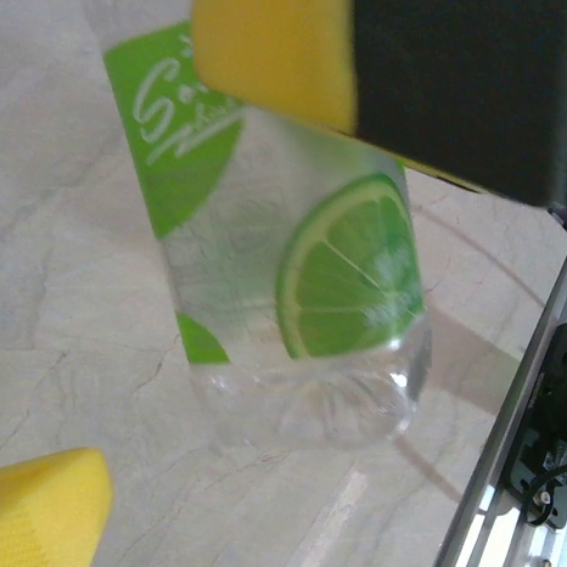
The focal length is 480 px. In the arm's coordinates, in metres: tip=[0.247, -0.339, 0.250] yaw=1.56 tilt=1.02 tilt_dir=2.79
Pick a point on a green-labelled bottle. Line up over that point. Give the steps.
Green-labelled bottle: at (315, 291)
Where the gripper would land: (159, 517)
Error right in the picture ≈ -0.008 m, ignoring height (the point only appears right of the landing spot because of the viewpoint)
Error up in the picture ≈ 0.037 m
Picture right, in the arm's axes = (cos(yaw), sin(yaw)) = (cos(1.56), sin(1.56)) = (0.011, 1.000)
Picture up, in the arm's axes = (-sin(yaw), cos(yaw)) = (-1.000, 0.011)
Move = error right · picture right + error up · picture up = -0.008 · (0.011, 1.000) + 0.037 · (-1.000, 0.011) = (-0.037, -0.008) m
Goal = tip + move = (0.247, -0.339) + (-0.037, -0.008) = (0.210, -0.347) m
Length of the move = √((-0.037)² + (-0.008)²) = 0.038 m
Already lined up (within 0.02 m)? 0.038 ≥ 0.02, so no
